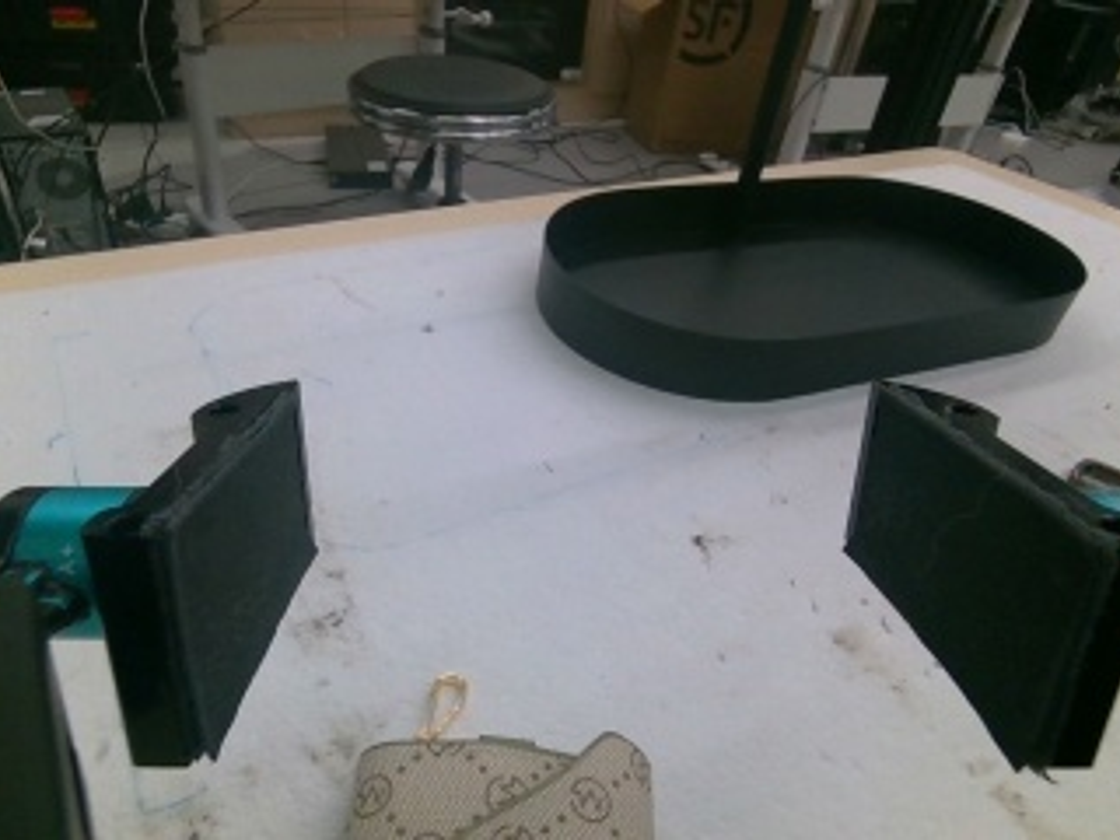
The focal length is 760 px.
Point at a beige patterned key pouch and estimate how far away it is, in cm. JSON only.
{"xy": [460, 789], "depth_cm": 15.2}
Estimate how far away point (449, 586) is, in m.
0.22
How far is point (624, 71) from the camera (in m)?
2.78
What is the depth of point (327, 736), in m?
0.18
